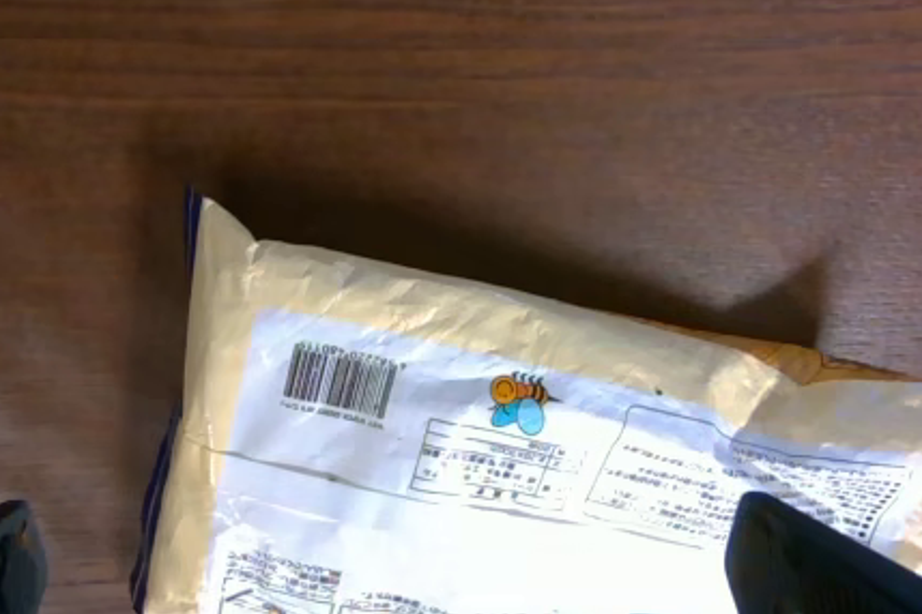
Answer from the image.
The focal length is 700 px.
Query: Confirm or deny: the barcode seen at x=342, y=381 is wider than 3 centimetres.
Result: No
